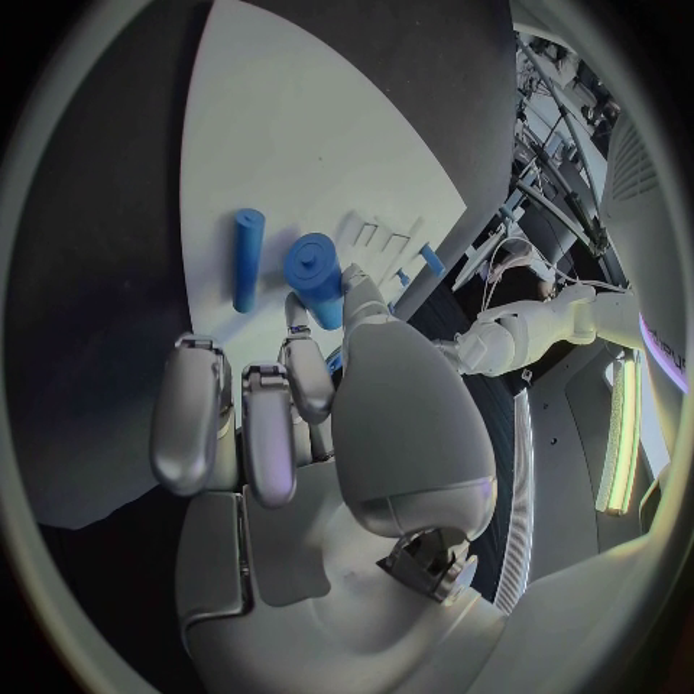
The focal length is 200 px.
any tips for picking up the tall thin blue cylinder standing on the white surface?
close the fingers gently around its sides and lift it straight up so it doesn't tip over.
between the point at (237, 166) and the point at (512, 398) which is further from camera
the point at (512, 398)
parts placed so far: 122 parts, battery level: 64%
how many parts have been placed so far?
122 parts have been placed so far.
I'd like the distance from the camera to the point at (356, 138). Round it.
approx. 0.08 metres
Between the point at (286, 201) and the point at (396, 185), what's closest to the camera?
the point at (286, 201)
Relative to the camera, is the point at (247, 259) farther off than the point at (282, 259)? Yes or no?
no
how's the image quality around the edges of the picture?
dark and blurry, with a round lens border
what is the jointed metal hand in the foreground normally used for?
gripping and moving objects
